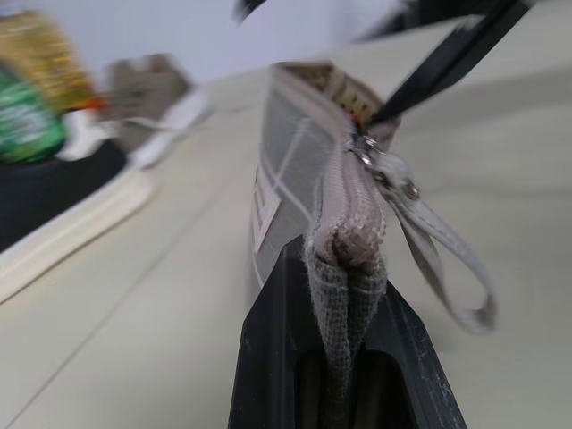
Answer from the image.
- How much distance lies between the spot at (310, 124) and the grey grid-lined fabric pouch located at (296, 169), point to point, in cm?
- The distance is about 1.7 cm.
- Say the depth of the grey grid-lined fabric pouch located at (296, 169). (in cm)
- The grey grid-lined fabric pouch located at (296, 169) sits about 12.7 cm away.
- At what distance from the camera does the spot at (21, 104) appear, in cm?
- About 30.7 cm from the camera.
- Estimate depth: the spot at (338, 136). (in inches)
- That's 4.0 in.
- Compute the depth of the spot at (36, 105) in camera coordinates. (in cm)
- About 31.6 cm from the camera.
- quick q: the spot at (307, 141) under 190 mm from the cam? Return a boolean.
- True
